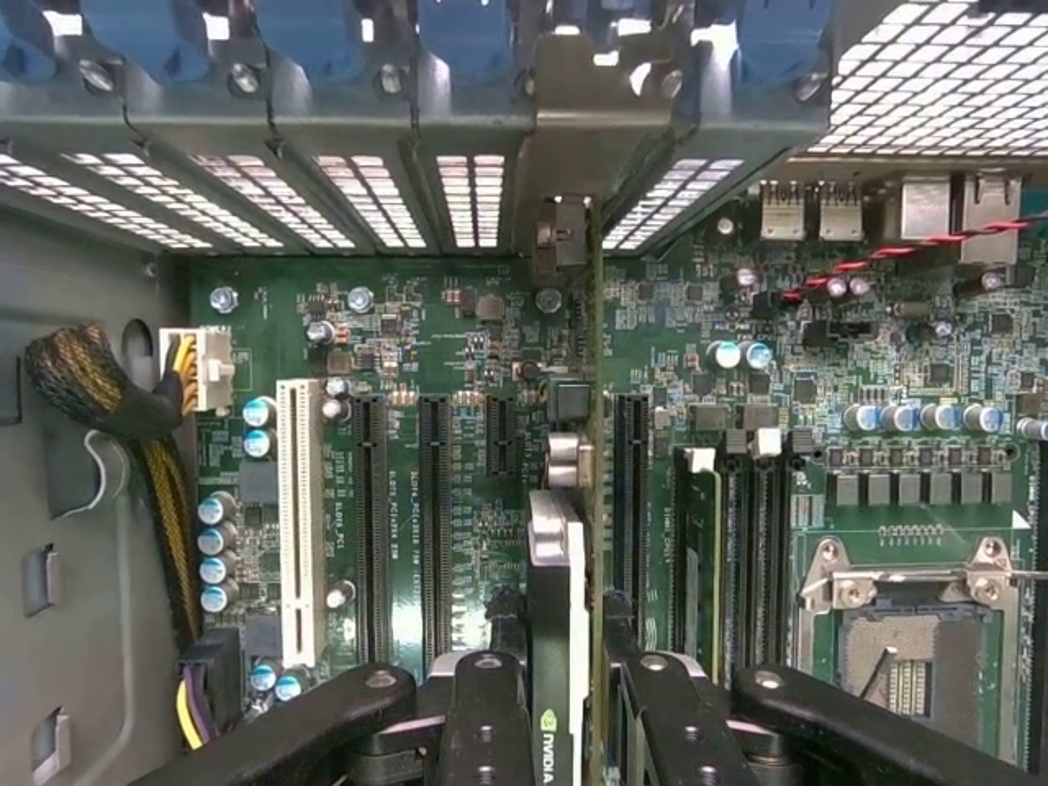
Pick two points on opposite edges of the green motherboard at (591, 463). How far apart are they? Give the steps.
Real span: about 27.7 cm
Edge pixels: (198, 418), (1036, 514)
Apparent span = sqrt((1036 - 198)^2 + (514 - 418)^2) = 843 px
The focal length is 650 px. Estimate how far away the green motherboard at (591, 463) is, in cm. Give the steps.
Distance from the camera = focal length * real span / apparent span = 650 * 27.7 / 843 = 21.4 cm
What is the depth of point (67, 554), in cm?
15.2
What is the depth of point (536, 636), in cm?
12.9
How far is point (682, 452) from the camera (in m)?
0.201
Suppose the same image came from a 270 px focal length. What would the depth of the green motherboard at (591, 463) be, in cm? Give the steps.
Distance from the camera = focal length * real span / apparent span = 270 * 27.7 / 843 = 8.9 cm
